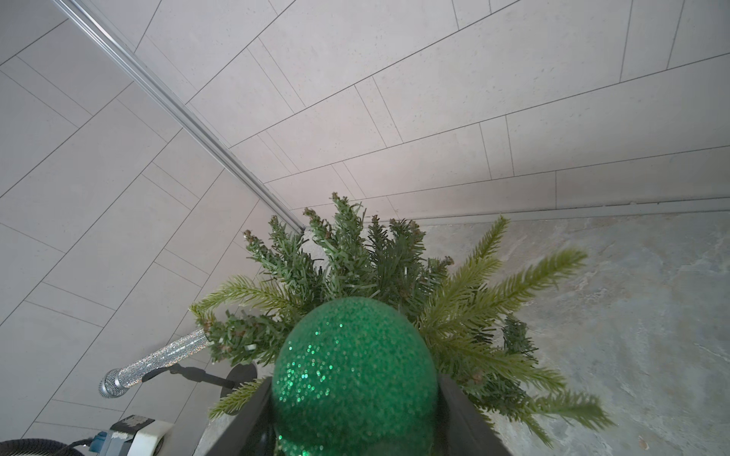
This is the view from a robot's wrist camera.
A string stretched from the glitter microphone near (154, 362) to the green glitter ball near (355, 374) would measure six hundred sixteen millimetres.
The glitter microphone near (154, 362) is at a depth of five hundred four millimetres.
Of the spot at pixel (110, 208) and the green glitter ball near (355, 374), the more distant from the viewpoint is the spot at pixel (110, 208).
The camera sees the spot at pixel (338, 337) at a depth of seventy-six millimetres.
